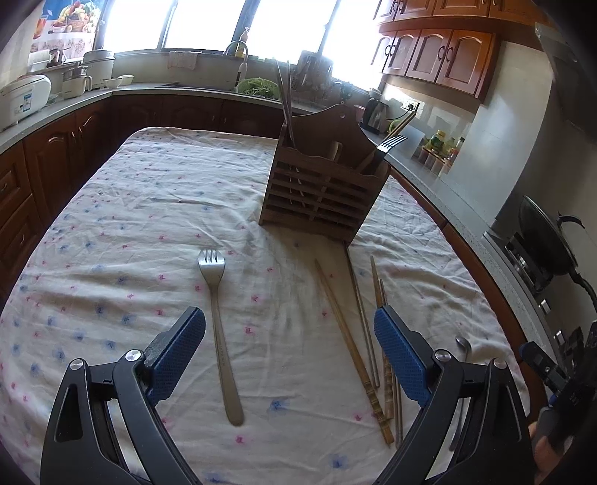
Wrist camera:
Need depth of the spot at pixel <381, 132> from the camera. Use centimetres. 132.0cm
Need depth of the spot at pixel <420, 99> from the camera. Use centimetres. 123.6cm
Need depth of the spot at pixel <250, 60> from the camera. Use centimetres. 128.5cm
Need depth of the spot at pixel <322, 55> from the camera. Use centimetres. 123.3cm
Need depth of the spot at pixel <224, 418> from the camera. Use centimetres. 13.3cm
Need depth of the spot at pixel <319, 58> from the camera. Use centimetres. 122.3cm
